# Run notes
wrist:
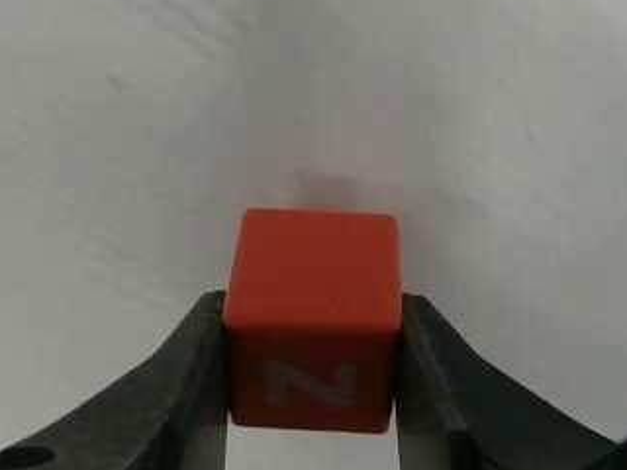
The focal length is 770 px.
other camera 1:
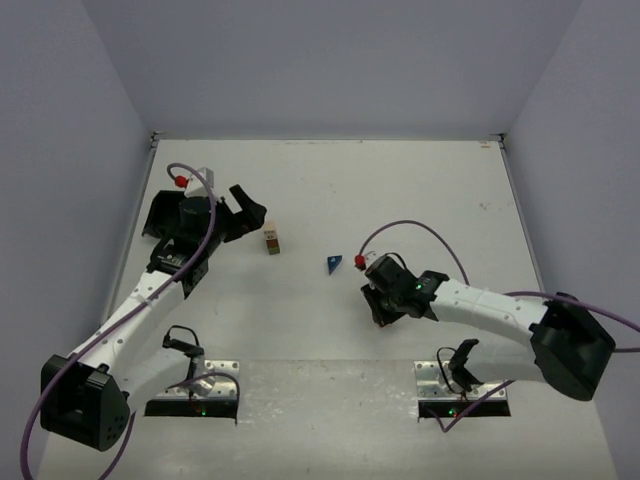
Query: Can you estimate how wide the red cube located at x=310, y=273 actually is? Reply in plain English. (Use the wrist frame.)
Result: Best guess: 28 millimetres.
